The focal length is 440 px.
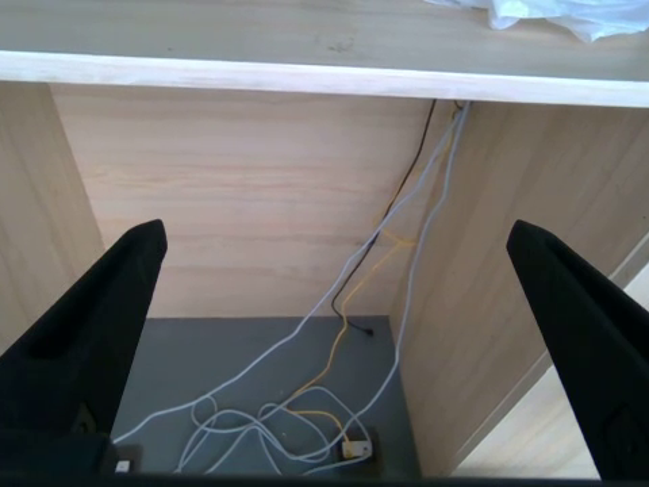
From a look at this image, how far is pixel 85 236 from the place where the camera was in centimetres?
89.8

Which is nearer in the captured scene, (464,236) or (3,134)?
(3,134)

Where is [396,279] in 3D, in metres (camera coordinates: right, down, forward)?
(0.183, 0.093, 1.153)

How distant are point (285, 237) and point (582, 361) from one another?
3.085ft

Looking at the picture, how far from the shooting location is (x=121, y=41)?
269 mm

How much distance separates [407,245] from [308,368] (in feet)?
1.30

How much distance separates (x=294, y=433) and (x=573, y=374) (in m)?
1.03

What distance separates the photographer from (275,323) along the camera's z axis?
1213mm

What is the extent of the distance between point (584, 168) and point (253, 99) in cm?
52.4

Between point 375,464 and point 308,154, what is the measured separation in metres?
0.70

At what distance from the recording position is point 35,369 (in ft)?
0.25

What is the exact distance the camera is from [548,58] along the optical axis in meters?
0.31

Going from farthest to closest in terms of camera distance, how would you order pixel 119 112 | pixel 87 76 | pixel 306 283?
pixel 306 283 > pixel 119 112 > pixel 87 76

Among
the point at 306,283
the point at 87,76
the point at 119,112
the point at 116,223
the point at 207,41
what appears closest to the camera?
the point at 87,76

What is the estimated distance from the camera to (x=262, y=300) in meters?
1.19

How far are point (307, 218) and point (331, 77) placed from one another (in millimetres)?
726

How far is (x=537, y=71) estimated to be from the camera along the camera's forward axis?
29.0 cm

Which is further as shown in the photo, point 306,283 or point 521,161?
point 306,283

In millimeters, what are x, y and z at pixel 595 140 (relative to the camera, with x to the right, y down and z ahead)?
(305, -116, 523)

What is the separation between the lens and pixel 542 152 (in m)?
0.61

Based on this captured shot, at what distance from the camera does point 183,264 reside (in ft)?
3.50

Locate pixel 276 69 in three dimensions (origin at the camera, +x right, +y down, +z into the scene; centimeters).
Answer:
(-2.8, -10.0, 26.4)

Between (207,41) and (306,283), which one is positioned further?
(306,283)
